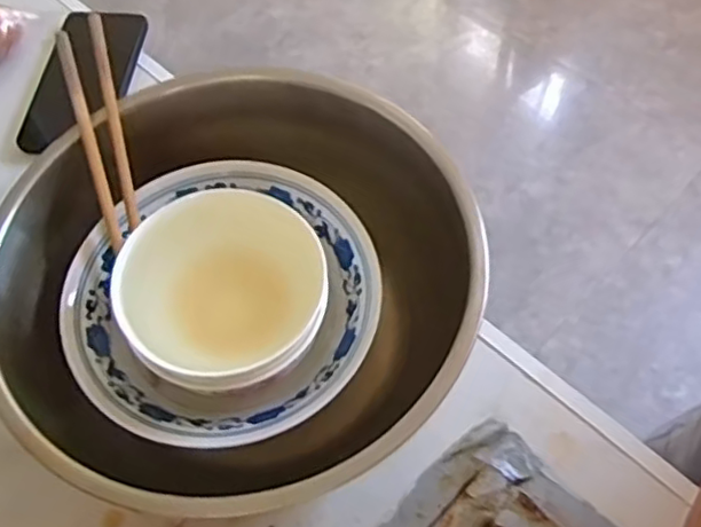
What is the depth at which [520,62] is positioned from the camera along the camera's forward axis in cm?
164.3

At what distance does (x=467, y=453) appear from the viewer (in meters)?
0.455

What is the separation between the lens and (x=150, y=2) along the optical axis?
1.668 m

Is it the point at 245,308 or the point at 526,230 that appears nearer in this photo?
the point at 245,308

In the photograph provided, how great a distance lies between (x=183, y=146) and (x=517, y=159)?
1.085 m

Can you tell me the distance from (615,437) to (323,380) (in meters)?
0.193

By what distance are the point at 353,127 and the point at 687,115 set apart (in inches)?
49.98

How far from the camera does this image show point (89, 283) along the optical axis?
18.05 inches

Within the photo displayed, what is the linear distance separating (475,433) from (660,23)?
1486 mm

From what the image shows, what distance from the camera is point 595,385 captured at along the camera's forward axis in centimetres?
124.1

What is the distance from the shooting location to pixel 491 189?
144.7cm

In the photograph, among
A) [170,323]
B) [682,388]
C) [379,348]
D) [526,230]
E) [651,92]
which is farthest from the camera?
[651,92]

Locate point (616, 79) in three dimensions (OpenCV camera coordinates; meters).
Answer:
(0.590, -0.407, 1.571)

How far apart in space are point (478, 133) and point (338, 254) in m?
1.117

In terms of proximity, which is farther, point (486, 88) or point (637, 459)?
point (486, 88)

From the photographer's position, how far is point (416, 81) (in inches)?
63.31

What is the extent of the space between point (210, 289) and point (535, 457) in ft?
0.763

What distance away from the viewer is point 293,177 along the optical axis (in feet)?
1.598

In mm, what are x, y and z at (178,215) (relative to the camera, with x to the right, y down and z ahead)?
(-111, -31, 456)

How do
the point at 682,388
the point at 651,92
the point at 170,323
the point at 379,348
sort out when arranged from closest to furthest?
the point at 170,323
the point at 379,348
the point at 682,388
the point at 651,92

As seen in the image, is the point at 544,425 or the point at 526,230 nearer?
the point at 544,425

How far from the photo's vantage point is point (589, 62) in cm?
163.1

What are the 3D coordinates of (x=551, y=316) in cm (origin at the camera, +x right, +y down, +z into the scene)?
(36.5, 9.7, 128.7)
